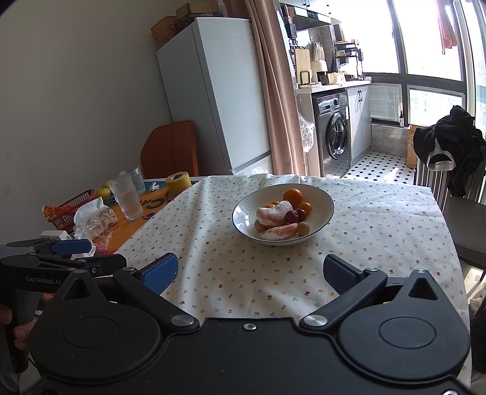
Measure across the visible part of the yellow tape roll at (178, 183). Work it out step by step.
True size ≈ 7.7 cm
Edge pixels: (167, 187), (189, 178)
Apparent size = sqrt((189 - 167)^2 + (187 - 178)^2) = 24 px
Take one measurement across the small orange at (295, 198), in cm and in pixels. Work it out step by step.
True size ≈ 4.1 cm
Edge pixels: (286, 191), (300, 203)
Apparent size = sqrt((300 - 286)^2 + (203 - 191)^2) = 18 px
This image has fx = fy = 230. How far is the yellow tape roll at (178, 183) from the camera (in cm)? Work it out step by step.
Depth = focal length * true size / apparent size = 230 * 7.7 / 24 = 73.8 cm
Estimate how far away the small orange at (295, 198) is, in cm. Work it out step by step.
Depth = focal length * true size / apparent size = 230 * 4.1 / 18 = 52.4 cm
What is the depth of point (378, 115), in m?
2.391
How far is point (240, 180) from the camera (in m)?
0.702
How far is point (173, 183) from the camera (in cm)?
69.4
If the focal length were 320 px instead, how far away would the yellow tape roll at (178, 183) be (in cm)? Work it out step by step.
Depth = focal length * true size / apparent size = 320 * 7.7 / 24 = 102.7 cm
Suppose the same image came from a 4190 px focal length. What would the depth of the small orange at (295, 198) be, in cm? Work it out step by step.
Depth = focal length * true size / apparent size = 4190 * 4.1 / 18 = 954.4 cm
